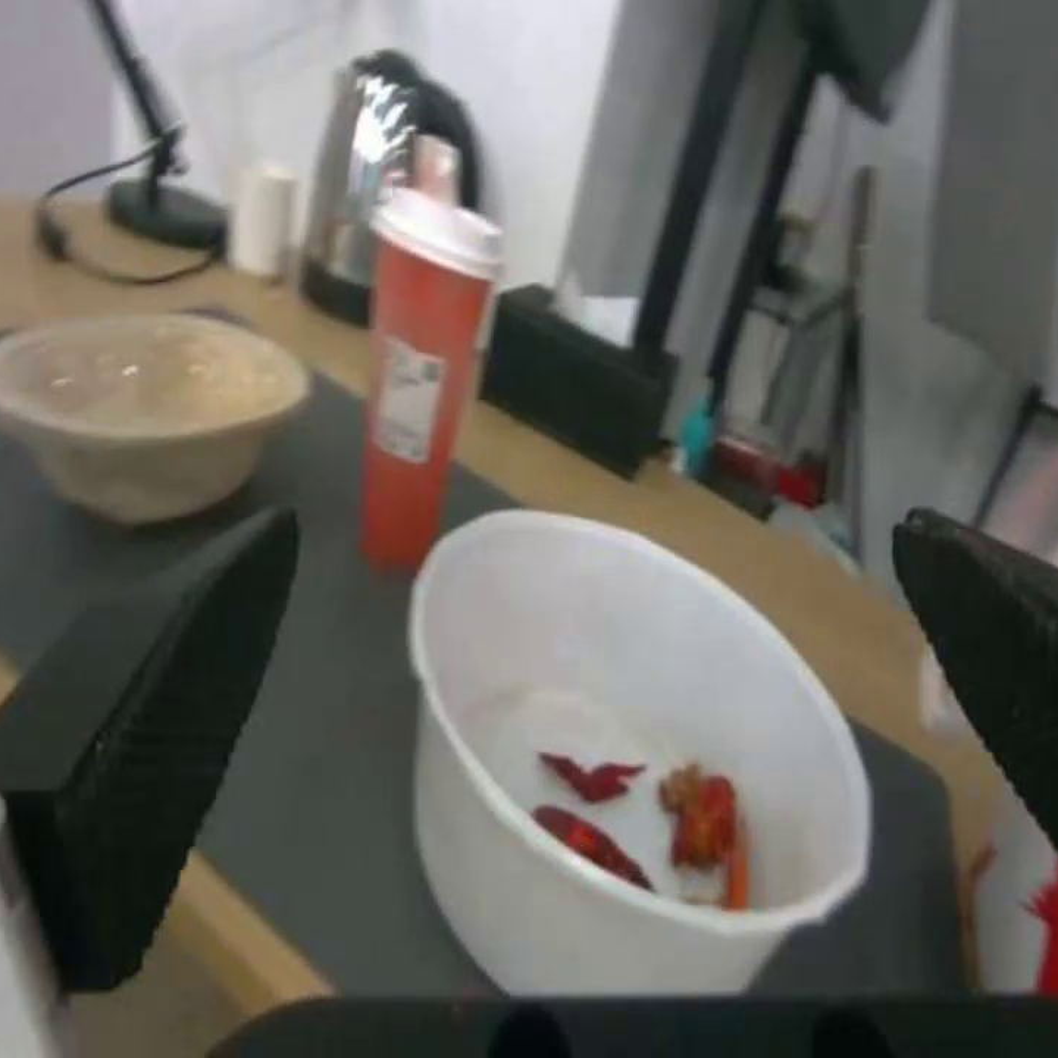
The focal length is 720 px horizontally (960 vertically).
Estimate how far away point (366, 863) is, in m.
0.345
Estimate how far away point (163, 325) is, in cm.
53.7
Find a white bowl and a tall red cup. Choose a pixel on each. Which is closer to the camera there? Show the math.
White bowl: pixel (124, 394), depth ≈ 51.2 cm
Tall red cup: pixel (438, 252), depth ≈ 43.9 cm
Depths: 43.9 < 51.2
Answer: tall red cup
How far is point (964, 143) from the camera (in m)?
1.659
